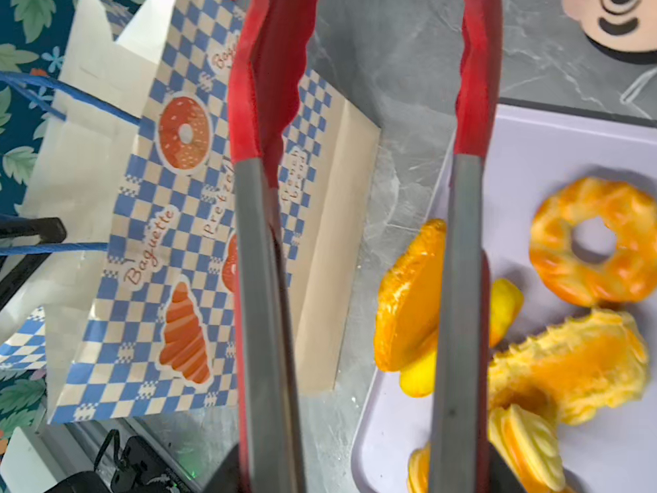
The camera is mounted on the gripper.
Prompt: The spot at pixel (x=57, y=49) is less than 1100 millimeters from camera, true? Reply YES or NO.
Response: YES

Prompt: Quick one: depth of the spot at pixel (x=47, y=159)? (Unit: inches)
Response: about 13.2 inches

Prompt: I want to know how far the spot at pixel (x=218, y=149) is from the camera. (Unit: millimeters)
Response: about 328 millimeters

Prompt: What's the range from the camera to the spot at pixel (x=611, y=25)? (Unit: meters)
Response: about 0.329 meters

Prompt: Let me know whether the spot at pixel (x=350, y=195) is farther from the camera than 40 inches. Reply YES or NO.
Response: NO

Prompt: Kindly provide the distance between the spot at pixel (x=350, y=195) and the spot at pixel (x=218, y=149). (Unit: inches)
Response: about 6.9 inches

